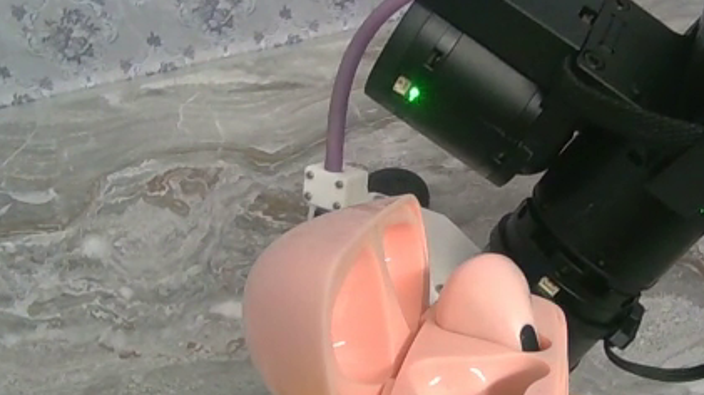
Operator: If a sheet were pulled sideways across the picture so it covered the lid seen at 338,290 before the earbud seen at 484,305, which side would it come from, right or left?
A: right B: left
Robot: B
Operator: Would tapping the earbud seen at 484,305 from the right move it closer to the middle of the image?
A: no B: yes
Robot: B
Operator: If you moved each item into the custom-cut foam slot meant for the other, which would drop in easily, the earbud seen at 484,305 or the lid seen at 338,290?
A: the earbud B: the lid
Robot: A
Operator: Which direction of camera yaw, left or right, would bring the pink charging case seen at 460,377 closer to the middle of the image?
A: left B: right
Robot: B
